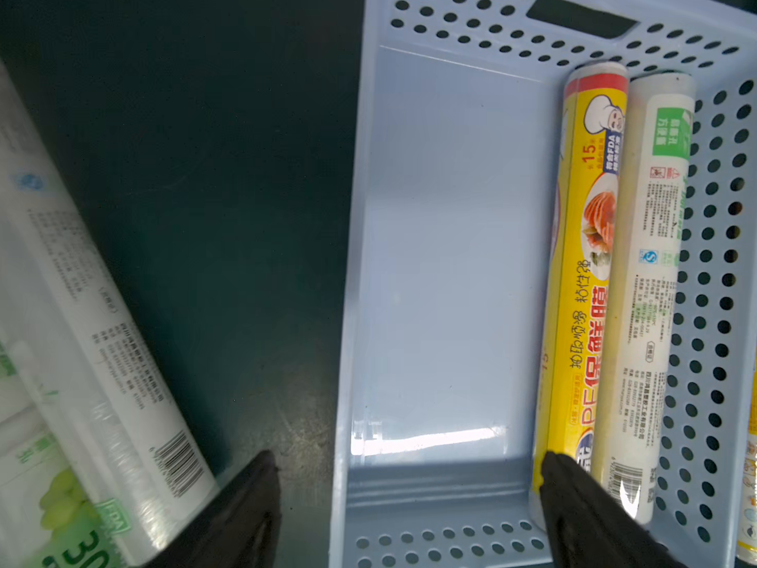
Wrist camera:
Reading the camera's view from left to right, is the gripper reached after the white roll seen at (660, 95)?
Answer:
no
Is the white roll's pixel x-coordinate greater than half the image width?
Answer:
yes
